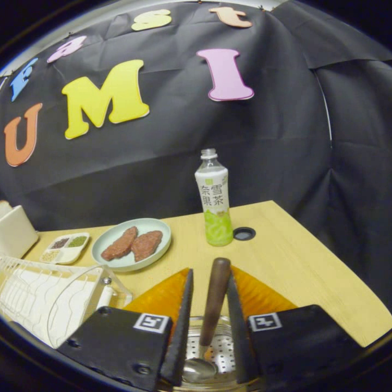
(1) If I'm looking through this camera, how far away is the wooden table at (x=309, y=277) in centimeters?
Solution: 21.4cm
(2) Estimate the camera's range to the small divided tray at (x=65, y=247). (Unit: centimeters)
Solution: 37.9cm
(3) Can you measure the green tea bottle at (x=213, y=201) to the orange plate at (x=262, y=299) in centimeters?
Solution: 24.5cm
(4) is the camera less than 6cm away from the spoon at (x=216, y=294)
Solution: no
(5) The orange plate at (x=262, y=299) is less than 4cm from camera, true?
Solution: no
(6) Say which is more distant from the camera: the green tea bottle at (x=213, y=201) or the point at (x=351, y=165).
Solution: the point at (x=351, y=165)
(7) How far does the point at (x=239, y=85) lie from the point of view of this shot in centimeters?
Solution: 49.9cm
